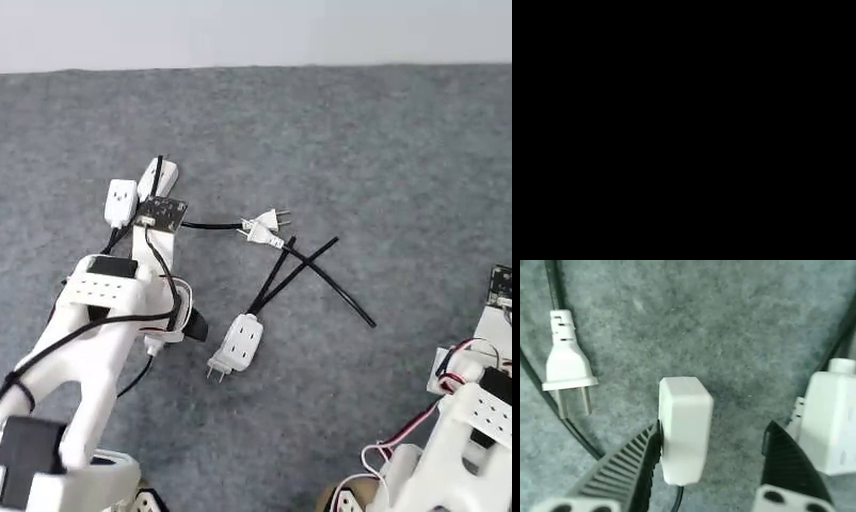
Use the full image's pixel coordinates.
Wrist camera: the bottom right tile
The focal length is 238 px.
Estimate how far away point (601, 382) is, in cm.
12.8
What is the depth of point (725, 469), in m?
0.155
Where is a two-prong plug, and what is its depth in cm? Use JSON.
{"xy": [568, 367], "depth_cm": 11.3}
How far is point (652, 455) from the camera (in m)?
0.105
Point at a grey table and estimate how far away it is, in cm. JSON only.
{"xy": [730, 323], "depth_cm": 11.7}
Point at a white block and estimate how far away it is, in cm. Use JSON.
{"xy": [684, 428], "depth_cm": 11.0}
